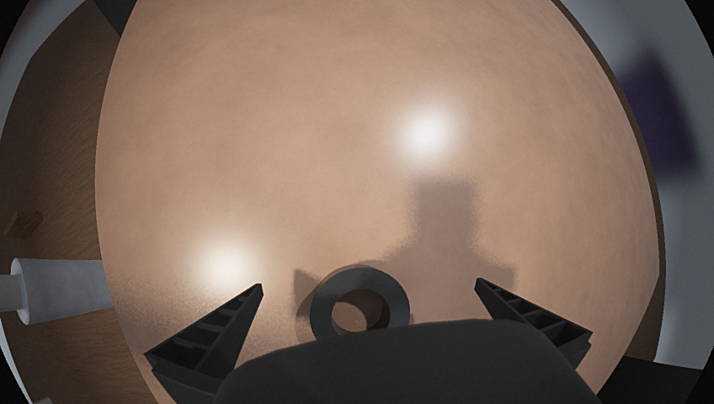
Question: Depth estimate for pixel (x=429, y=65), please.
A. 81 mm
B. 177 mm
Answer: B.

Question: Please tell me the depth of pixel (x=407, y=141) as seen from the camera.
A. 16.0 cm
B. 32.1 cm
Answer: A.

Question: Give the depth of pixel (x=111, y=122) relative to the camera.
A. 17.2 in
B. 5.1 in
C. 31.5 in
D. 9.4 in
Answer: B.

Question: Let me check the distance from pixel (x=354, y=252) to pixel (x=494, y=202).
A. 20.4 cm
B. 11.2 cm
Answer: B.

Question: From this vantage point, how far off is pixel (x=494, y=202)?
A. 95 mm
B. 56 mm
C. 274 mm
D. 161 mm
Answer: D.

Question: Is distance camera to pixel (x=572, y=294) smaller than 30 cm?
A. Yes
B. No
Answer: A.

